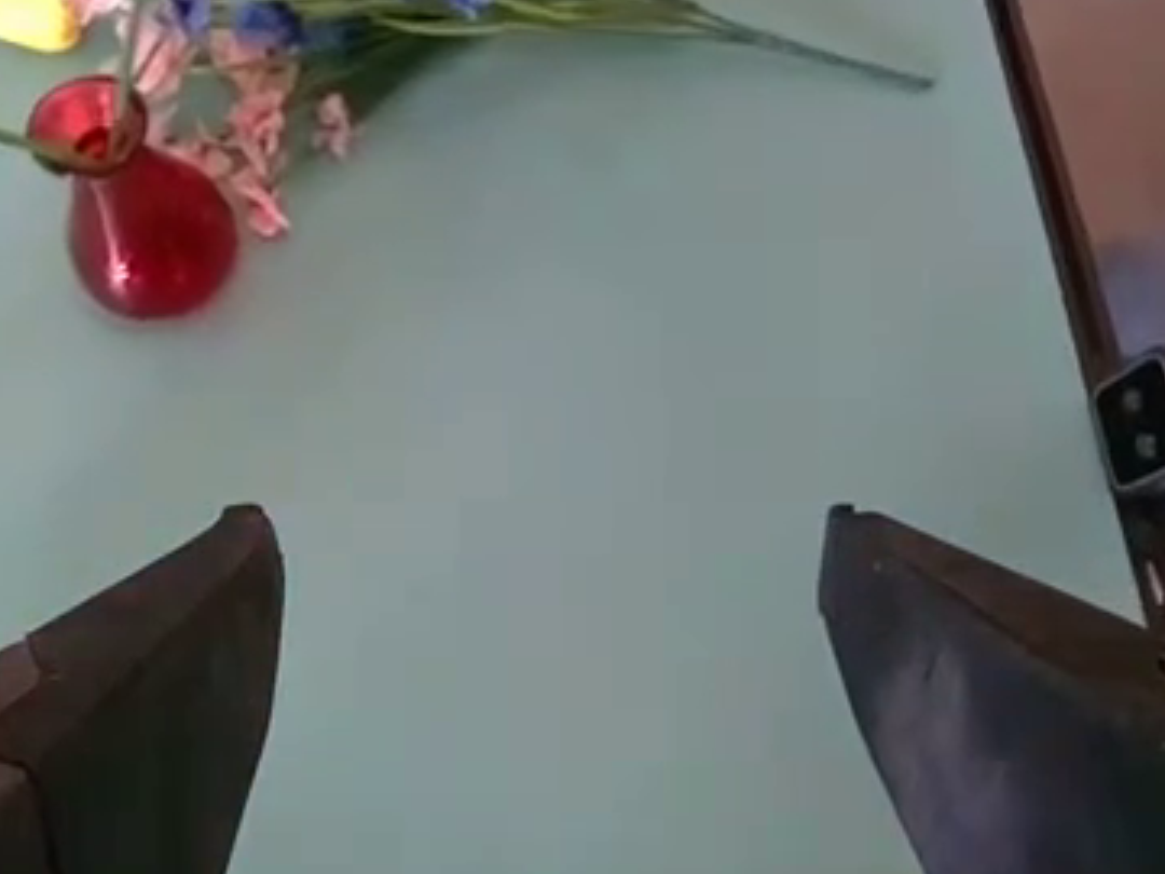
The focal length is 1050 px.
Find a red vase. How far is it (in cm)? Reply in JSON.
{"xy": [147, 231], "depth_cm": 40.4}
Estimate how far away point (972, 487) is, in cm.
41.0
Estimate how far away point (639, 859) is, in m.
0.361
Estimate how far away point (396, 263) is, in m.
0.454
